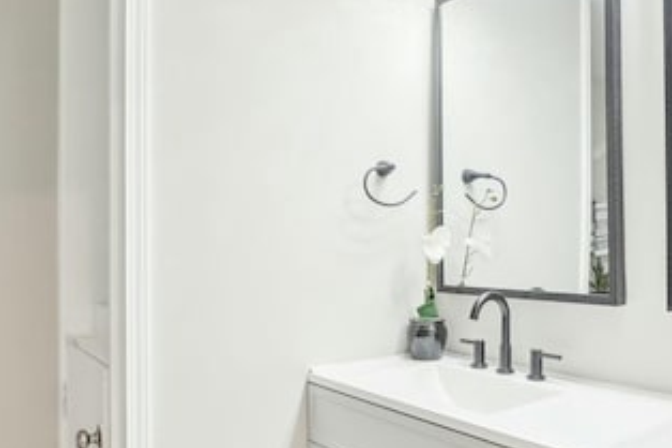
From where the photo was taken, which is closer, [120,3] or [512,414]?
[512,414]

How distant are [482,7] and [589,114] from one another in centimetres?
57

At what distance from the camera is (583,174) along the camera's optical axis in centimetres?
170

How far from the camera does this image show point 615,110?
1607mm

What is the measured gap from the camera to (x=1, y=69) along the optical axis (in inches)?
88.2

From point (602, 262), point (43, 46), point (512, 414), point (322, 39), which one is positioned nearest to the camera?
point (512, 414)

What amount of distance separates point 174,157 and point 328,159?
0.45m

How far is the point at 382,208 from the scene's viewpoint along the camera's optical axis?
207 centimetres

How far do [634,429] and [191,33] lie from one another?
1418 millimetres

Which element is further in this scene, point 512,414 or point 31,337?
point 31,337

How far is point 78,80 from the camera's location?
2337mm

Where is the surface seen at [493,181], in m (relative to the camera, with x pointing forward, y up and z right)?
(2.00, 0.13, 0.50)

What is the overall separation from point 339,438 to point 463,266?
2.19 feet

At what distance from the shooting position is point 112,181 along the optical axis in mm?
1728

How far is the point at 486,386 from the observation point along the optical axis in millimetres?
1758

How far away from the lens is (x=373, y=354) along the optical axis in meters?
2.04

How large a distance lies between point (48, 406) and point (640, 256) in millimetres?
1928

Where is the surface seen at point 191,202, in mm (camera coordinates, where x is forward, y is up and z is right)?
(1745, 54, -361)

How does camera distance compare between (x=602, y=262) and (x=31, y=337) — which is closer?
(x=602, y=262)

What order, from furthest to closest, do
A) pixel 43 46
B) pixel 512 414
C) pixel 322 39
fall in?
1. pixel 43 46
2. pixel 322 39
3. pixel 512 414

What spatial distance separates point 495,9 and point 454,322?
101cm

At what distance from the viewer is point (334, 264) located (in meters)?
1.97

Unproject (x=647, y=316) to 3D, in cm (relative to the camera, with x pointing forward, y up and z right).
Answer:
(153, -23, 77)
